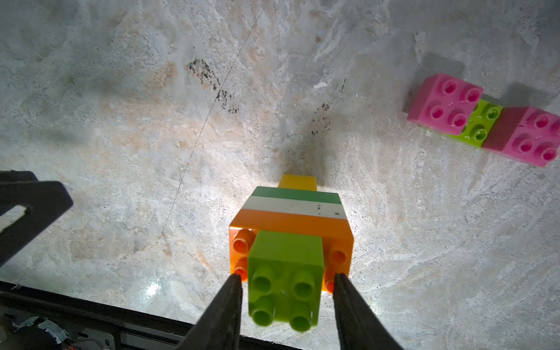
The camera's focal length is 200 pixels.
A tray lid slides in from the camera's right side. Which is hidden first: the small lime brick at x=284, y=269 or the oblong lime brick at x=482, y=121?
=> The oblong lime brick.
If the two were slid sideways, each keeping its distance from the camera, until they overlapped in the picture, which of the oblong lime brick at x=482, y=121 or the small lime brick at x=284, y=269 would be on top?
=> The small lime brick.
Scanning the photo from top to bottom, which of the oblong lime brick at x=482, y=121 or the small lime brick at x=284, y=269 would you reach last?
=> The small lime brick.
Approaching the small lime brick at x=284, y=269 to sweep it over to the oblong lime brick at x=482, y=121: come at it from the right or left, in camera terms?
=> Left.
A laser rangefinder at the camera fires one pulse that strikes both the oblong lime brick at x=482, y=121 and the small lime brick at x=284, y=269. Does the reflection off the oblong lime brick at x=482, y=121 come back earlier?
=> No.
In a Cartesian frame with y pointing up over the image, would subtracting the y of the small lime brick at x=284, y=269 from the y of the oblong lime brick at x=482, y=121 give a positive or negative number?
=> Positive.
